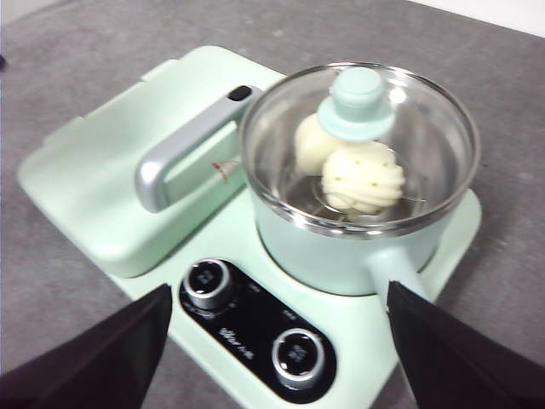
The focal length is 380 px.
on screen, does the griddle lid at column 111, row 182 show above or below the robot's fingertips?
above
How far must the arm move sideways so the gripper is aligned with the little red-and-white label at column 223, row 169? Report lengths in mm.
left: 48 millimeters
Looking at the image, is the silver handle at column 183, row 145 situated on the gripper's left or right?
left
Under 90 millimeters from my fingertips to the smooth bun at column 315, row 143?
nope
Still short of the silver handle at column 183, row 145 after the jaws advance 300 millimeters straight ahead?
nope
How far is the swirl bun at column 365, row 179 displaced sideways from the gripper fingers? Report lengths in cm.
right: 5.8 centimeters
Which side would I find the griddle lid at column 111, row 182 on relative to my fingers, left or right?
left
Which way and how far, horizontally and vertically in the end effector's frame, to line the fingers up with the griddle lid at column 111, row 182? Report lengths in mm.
left: 141 millimeters, down: 29 millimeters
